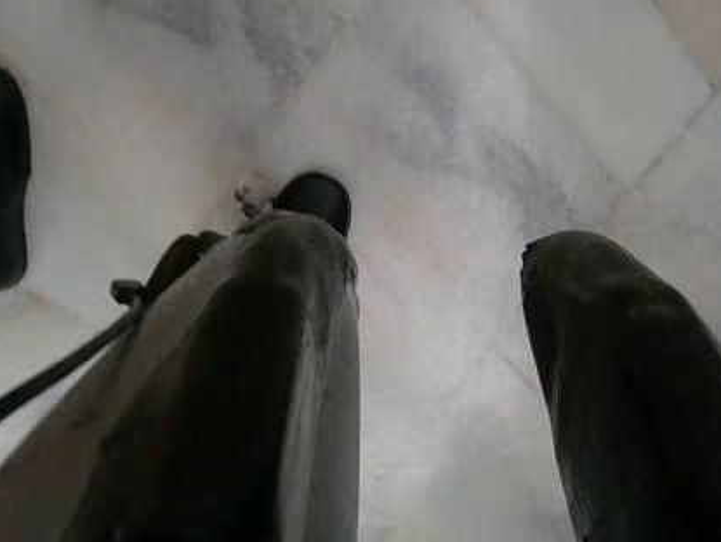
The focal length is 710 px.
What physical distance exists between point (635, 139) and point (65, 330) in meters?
0.560

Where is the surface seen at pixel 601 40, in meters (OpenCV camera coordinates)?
(0.219, -0.209, 0.609)

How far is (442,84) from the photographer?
61.8cm

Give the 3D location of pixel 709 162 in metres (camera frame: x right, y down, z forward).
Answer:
(0.327, -0.102, 0.633)

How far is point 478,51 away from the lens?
61.2 cm

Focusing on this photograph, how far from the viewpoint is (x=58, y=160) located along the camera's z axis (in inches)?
24.97

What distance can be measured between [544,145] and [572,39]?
9.8cm

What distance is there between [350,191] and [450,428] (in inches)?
9.83

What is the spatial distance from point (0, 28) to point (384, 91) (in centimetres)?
34.5

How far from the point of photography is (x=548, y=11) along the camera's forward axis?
60.4 cm

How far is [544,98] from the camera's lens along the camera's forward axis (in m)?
0.620

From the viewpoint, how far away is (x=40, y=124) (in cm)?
62.7

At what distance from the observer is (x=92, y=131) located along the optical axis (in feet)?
2.061

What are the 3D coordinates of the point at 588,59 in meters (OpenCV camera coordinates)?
(0.207, -0.192, 0.613)

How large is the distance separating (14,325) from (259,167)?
0.900 feet

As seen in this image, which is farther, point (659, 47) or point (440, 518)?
point (440, 518)

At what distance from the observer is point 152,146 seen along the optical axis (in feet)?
2.070

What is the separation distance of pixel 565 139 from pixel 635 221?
103mm

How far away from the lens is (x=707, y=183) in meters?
0.637
